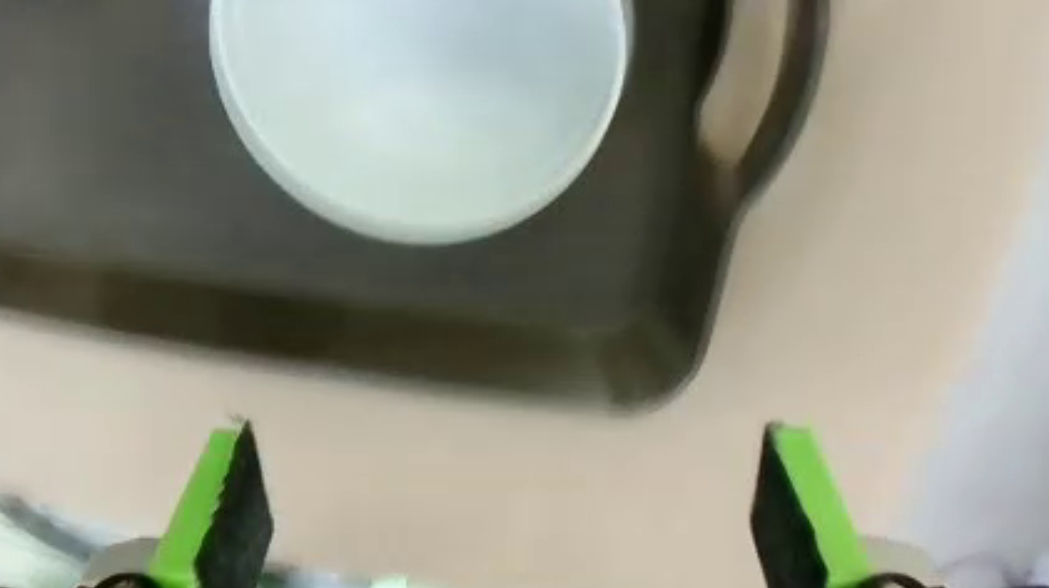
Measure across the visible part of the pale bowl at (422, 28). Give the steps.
True span ~ 11.5 cm
Edges: (210, 28), (634, 28)
Apparent span = 634 - 210 = 424 px
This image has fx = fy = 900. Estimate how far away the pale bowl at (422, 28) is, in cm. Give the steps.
Distance from the camera = focal length * true span / apparent span = 900 * 11.5 / 424 = 24.4 cm
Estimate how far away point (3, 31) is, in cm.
30.5
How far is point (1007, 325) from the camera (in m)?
1.342
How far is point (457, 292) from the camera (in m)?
0.339
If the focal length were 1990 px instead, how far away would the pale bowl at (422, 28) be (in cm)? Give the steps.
Distance from the camera = focal length * true span / apparent span = 1990 * 11.5 / 424 = 54.0 cm
